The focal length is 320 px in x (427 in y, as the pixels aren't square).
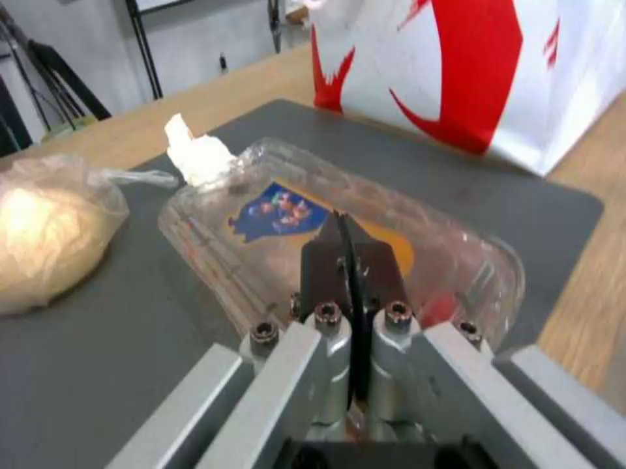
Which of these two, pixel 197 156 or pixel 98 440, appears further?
pixel 197 156

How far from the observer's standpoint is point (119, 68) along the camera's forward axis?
256.2 centimetres

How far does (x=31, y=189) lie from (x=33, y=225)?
23mm

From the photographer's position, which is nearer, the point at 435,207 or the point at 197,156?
the point at 435,207

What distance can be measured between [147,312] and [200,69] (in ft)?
10.579

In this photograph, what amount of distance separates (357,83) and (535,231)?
19.9 centimetres

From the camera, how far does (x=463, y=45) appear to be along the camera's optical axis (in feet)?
0.774

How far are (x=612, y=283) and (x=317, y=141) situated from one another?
0.256 metres

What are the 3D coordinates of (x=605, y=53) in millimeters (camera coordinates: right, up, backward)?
(232, 109, -249)

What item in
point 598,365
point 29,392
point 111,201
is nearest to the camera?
point 598,365

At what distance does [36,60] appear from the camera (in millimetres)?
1895

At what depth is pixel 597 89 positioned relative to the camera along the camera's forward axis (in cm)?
26.0

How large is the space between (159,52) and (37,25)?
31.85 inches

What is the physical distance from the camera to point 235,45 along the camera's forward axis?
10.503 feet

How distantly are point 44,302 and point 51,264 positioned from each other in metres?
0.023

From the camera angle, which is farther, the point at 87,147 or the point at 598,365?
the point at 87,147

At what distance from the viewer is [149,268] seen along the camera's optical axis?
9.28 inches

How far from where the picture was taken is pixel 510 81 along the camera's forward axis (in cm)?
23.2

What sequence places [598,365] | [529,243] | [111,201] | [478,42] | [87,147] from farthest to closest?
[87,147] → [111,201] → [478,42] → [529,243] → [598,365]

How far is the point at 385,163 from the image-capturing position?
29.5cm

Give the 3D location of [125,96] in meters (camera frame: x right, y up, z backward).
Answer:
(-1.570, 0.882, -2.644)

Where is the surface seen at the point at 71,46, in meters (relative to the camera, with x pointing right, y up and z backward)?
(-1.791, 1.060, -2.330)

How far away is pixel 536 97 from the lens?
0.757ft
